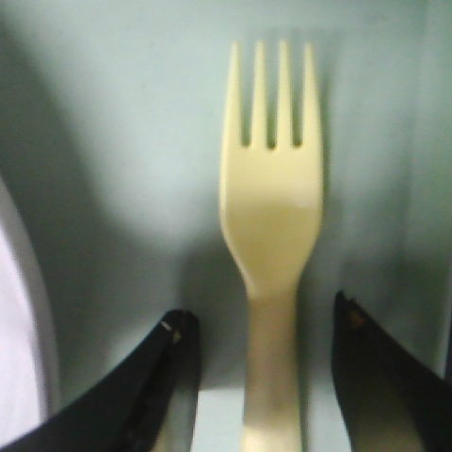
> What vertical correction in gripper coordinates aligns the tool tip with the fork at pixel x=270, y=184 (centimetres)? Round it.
up: 4
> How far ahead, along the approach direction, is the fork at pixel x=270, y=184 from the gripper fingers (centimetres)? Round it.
1
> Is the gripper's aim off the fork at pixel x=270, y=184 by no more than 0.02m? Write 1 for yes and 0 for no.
0
